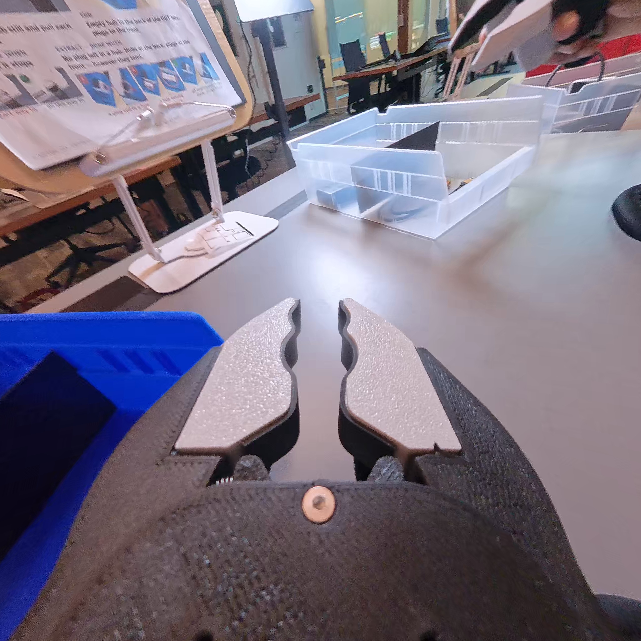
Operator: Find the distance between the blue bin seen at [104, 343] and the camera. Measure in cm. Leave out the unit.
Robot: 18
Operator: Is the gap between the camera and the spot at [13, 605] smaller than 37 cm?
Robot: Yes.
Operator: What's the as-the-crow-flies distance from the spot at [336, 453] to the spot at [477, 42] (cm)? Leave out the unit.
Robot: 132
